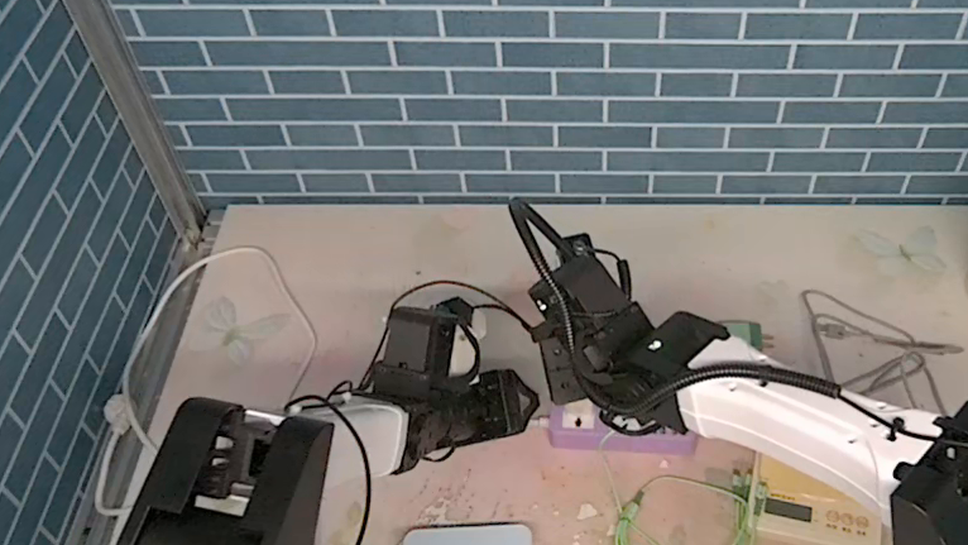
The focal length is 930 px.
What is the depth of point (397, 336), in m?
0.823
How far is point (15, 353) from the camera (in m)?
0.912
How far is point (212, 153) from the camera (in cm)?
118.9
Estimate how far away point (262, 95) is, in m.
1.127
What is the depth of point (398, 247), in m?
1.207
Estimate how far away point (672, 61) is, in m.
1.088
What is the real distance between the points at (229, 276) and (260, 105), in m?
0.218
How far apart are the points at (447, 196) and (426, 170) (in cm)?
4.9
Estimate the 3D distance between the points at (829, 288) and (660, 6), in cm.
40.3
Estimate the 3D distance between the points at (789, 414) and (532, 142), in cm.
66.4
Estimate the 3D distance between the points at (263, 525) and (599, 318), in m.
0.296
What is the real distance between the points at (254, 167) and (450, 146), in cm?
26.0
